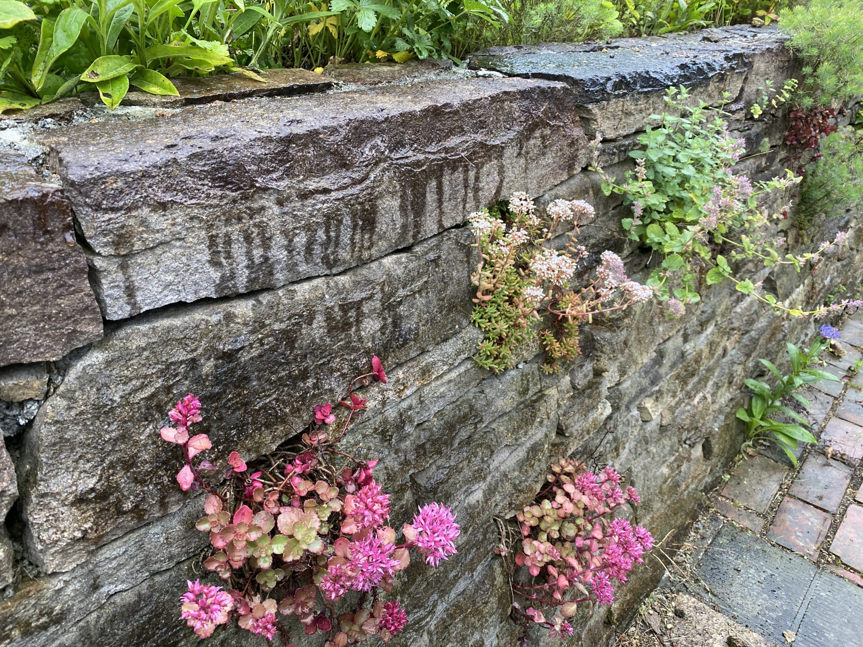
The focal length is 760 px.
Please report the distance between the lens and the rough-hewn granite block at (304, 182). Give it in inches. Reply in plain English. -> From the lens, the rough-hewn granite block at (304, 182) is about 24.1 inches away.
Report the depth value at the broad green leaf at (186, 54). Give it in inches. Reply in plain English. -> From the lens, the broad green leaf at (186, 54) is about 26.1 inches away.
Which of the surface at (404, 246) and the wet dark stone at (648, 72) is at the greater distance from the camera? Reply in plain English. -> Of the pair the surface at (404, 246) and the wet dark stone at (648, 72), the one farther out is the wet dark stone at (648, 72).
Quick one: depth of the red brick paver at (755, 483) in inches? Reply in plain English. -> The camera's distance to the red brick paver at (755, 483) comes out to 54.9 inches.
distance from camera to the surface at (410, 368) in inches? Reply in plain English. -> Looking through the camera, the surface at (410, 368) is about 29.0 inches away.
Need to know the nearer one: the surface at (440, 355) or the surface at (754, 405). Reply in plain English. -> The surface at (440, 355) and the surface at (754, 405) differ in depth, and the closer of them is the surface at (440, 355).
